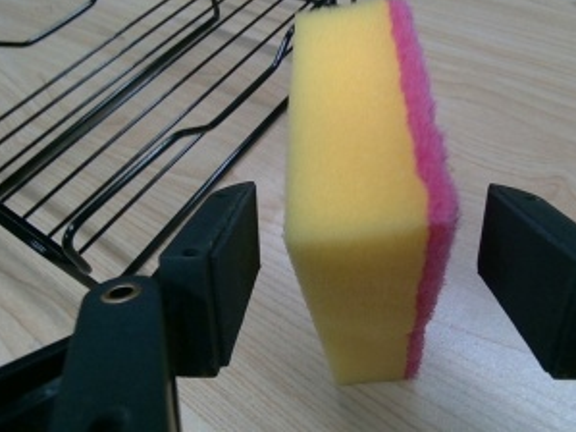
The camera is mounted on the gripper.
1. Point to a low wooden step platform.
I'd need a view that shows the low wooden step platform, and this one doesn't.
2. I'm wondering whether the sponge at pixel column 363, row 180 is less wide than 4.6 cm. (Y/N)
Y
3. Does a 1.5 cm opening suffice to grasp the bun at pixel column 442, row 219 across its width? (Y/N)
I don't see any bun in this image.
